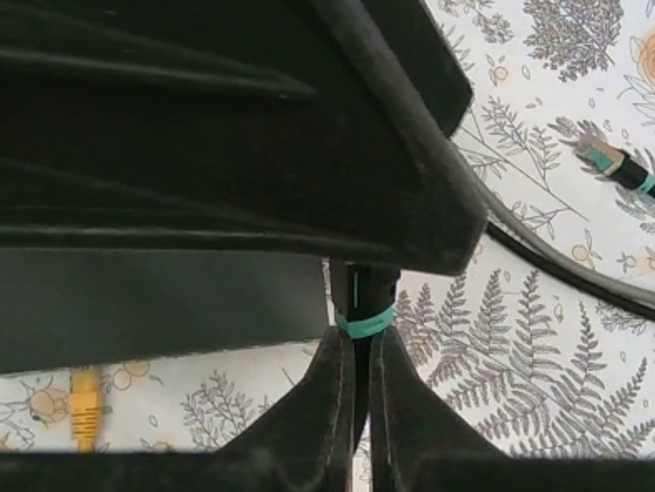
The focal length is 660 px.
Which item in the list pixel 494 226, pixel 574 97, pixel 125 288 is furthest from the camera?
pixel 574 97

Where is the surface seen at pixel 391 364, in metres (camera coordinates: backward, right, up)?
(-0.113, 0.011, -0.021)

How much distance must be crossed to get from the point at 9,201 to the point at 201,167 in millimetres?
25

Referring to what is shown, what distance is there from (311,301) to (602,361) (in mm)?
152

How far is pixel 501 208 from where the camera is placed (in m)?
0.335

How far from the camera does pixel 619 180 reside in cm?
33.8

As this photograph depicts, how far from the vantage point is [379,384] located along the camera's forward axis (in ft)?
0.343

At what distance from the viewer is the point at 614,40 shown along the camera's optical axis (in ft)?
1.180

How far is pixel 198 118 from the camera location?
0.087 metres

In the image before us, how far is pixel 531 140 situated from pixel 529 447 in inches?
6.32

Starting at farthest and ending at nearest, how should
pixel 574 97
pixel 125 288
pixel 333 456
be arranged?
1. pixel 574 97
2. pixel 125 288
3. pixel 333 456

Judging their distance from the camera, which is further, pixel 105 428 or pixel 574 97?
pixel 574 97

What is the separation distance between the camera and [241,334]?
0.302 meters

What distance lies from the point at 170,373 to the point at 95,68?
0.263 m

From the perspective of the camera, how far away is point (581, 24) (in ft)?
1.187

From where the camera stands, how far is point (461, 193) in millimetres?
94

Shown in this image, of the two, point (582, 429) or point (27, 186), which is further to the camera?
point (582, 429)

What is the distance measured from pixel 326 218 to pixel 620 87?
12.49 inches

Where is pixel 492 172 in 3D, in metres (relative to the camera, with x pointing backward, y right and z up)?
(-0.344, 0.088, 0.039)

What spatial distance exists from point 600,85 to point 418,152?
12.15 inches

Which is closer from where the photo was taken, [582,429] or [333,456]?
[333,456]

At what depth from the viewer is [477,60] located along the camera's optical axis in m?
0.357

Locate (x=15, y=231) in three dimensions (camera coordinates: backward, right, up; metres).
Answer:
(-0.085, -0.039, 0.002)
